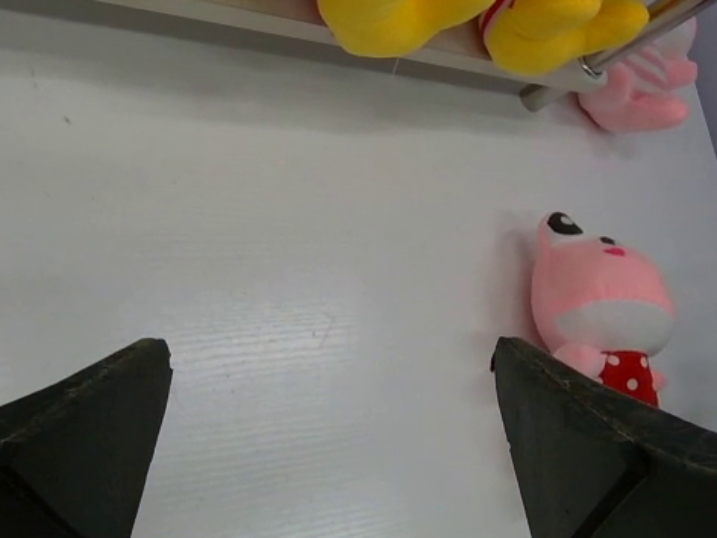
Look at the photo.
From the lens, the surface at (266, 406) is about 33.0 cm away.
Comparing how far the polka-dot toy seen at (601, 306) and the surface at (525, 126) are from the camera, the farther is the surface at (525, 126).
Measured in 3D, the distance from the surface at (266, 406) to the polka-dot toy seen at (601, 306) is 23.2 cm.
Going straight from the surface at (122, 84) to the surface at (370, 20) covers 14.6 cm.
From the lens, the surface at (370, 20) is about 30.0 cm away.
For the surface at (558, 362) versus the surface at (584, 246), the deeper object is the surface at (584, 246).
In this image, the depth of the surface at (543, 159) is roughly 52.9 cm.
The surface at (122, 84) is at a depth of 33.6 cm.
